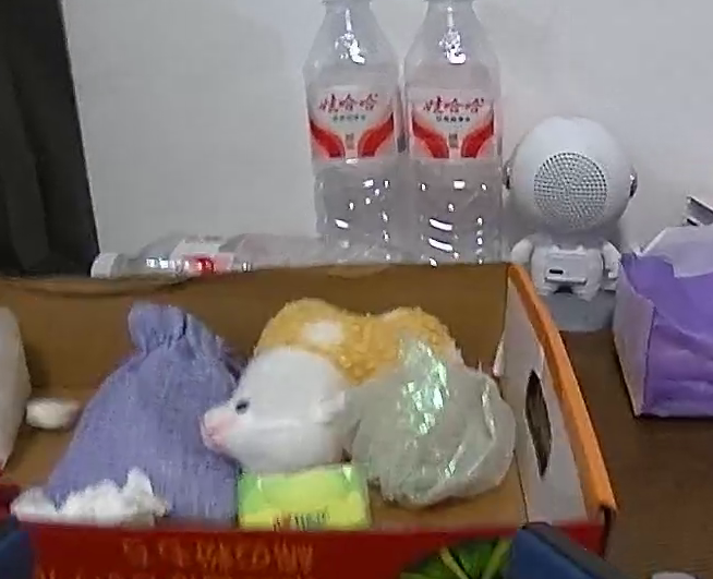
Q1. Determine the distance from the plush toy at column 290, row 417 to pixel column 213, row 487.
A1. 45 millimeters

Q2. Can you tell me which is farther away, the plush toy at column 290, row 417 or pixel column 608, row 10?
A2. pixel column 608, row 10

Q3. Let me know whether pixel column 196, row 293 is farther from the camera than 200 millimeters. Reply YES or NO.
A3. YES

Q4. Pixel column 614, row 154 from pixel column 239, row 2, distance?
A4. 273 millimeters

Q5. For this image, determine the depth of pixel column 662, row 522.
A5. 325 millimeters

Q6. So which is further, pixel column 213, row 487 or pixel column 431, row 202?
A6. pixel column 431, row 202

